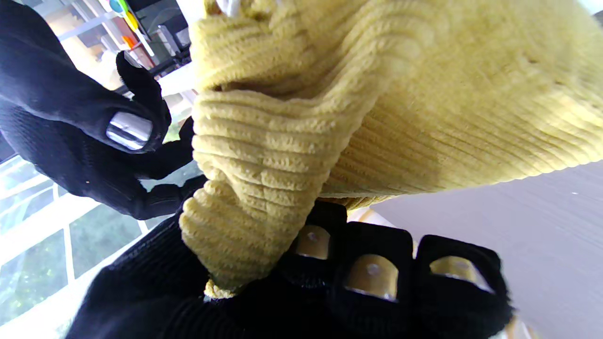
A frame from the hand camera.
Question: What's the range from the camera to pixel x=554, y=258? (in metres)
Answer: Roughly 0.271 m from the viewpoint.

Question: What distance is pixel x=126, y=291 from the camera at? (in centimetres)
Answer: Close to 7.5 cm.

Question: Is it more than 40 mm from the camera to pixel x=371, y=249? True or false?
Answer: true

